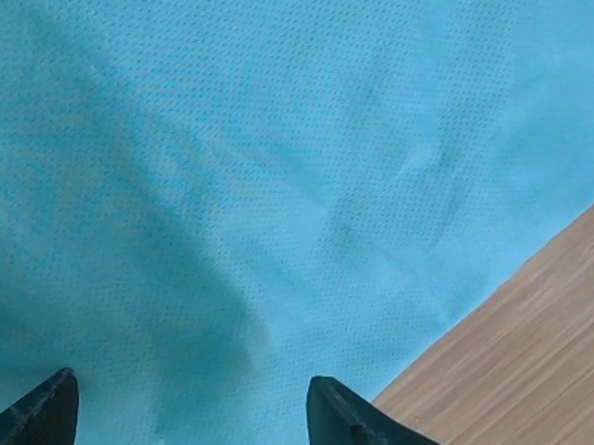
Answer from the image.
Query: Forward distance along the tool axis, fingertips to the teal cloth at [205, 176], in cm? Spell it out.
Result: Four centimetres.
